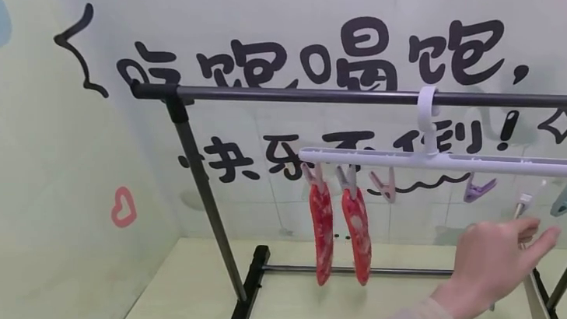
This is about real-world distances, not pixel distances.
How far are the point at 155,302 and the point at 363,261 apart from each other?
439mm

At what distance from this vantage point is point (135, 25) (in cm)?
62.6

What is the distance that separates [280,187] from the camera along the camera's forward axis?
768 mm

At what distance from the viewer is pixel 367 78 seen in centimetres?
58.3

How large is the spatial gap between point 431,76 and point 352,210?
0.257 meters

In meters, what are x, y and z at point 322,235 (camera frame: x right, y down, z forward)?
(0.062, 0.134, 0.585)

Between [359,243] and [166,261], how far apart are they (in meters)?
0.494

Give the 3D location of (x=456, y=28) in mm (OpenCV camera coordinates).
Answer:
(242, -206, 503)

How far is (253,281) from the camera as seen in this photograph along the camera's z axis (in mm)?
766

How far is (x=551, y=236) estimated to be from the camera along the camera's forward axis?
34.1 centimetres

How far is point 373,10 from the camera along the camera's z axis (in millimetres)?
528

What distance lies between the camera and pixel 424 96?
386 mm

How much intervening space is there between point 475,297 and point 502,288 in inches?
1.22

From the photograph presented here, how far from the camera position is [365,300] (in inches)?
27.19

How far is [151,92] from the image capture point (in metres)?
0.450

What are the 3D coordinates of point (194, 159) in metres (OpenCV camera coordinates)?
(-0.109, 0.001, 0.509)

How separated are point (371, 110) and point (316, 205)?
0.205 m
